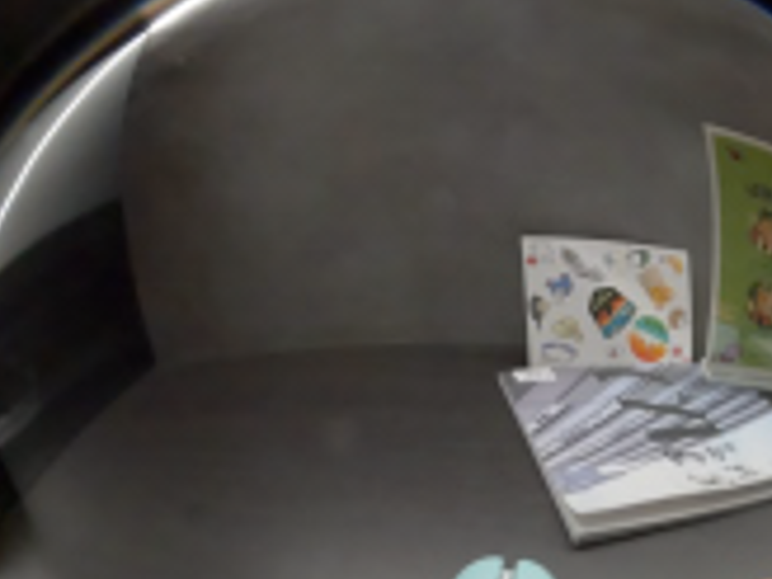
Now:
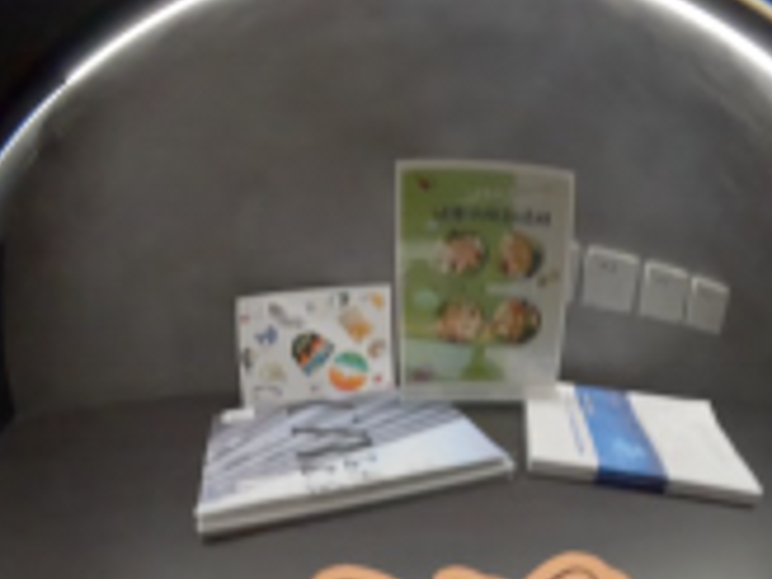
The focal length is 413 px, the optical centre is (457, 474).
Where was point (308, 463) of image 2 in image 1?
[669, 448]
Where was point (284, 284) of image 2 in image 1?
[573, 231]
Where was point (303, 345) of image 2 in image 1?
[602, 302]
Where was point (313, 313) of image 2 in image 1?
[611, 267]
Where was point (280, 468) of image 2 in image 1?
[638, 451]
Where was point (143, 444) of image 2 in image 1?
[394, 403]
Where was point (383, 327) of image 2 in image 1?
[683, 295]
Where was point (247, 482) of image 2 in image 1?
[610, 467]
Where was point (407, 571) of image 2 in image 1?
out of view
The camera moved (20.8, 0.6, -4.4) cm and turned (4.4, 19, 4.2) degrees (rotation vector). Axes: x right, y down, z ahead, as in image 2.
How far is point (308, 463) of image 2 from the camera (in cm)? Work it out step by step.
Same point in image 1: (669, 448)
Lens distortion: too large to triangulate
Depth ≈ 38.6 cm
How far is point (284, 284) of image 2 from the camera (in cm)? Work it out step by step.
Same point in image 1: (573, 231)
Lens distortion: too large to triangulate
Depth ≈ 49.1 cm
